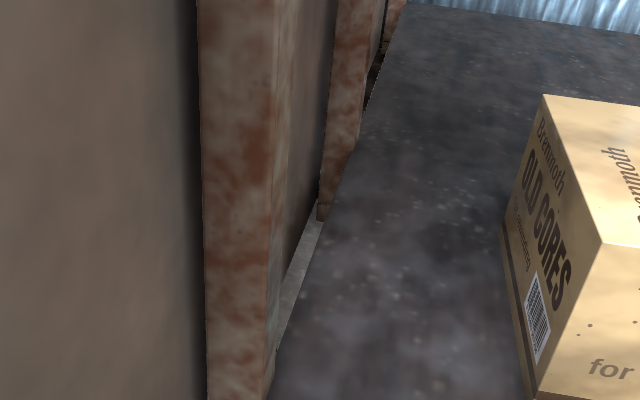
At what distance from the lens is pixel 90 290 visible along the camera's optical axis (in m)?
0.25

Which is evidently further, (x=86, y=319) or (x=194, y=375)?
(x=194, y=375)

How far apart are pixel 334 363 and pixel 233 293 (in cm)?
13.8

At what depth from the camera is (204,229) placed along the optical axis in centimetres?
34.6

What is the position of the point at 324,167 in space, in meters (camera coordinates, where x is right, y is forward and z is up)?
(0.006, 0.773, 0.041)

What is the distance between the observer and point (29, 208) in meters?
0.20

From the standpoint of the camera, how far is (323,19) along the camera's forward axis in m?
0.65

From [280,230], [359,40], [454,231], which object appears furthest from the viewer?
[359,40]

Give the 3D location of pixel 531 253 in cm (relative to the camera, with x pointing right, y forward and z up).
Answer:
(17.4, 49.7, -4.4)

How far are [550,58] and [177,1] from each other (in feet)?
3.17

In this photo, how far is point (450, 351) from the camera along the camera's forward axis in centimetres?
48.9

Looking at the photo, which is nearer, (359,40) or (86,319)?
(86,319)

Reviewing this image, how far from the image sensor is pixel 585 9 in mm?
1283

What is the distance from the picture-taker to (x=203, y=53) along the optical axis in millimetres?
287

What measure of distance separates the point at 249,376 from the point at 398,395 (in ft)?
0.38

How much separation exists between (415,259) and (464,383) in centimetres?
14.7

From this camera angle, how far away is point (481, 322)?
0.52 meters

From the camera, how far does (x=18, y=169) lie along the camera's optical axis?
189 mm

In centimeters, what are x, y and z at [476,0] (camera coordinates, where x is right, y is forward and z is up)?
(34.1, 132.0, 43.5)

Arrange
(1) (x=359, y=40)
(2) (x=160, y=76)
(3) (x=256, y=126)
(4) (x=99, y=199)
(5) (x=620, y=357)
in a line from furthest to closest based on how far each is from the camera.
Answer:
(1) (x=359, y=40) → (5) (x=620, y=357) → (3) (x=256, y=126) → (2) (x=160, y=76) → (4) (x=99, y=199)

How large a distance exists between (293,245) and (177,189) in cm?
42.5

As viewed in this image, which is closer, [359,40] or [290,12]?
[290,12]

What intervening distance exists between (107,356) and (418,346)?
0.28m
